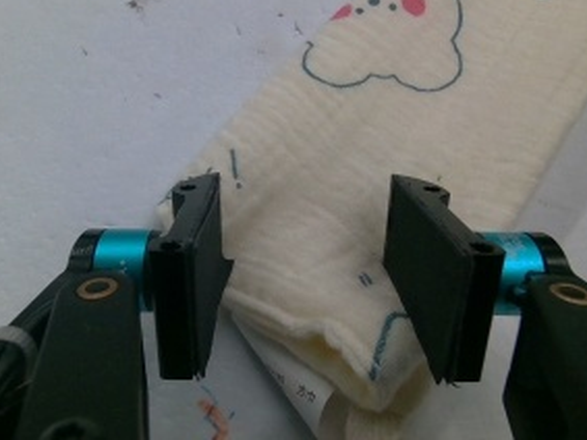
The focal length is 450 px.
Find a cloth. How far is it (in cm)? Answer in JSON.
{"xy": [434, 90], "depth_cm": 14.4}
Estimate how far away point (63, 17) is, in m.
0.156
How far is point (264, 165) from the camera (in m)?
0.109
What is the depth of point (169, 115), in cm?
13.6
